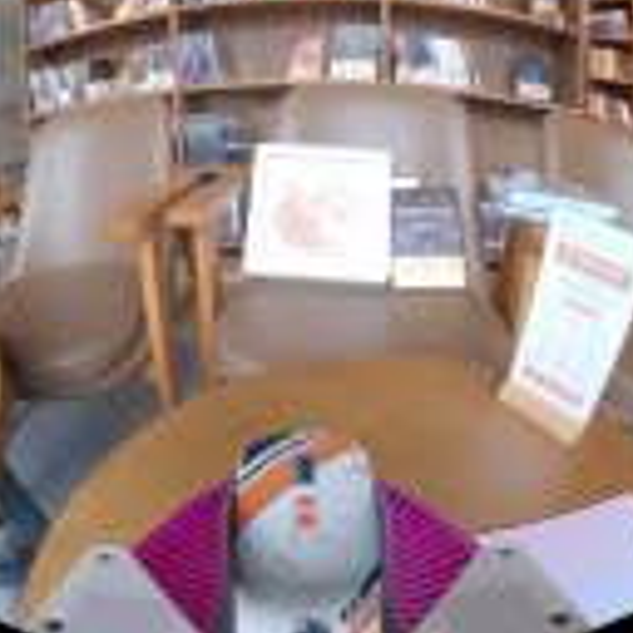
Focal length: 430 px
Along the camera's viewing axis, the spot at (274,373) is 18 inches out.
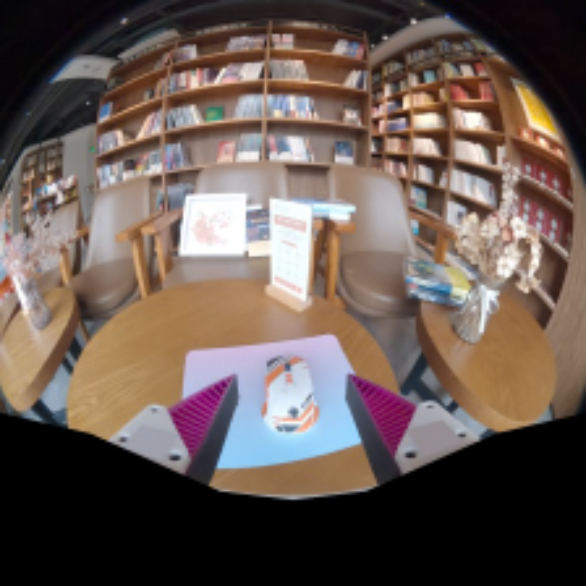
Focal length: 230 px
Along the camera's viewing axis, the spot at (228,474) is 8 inches out.
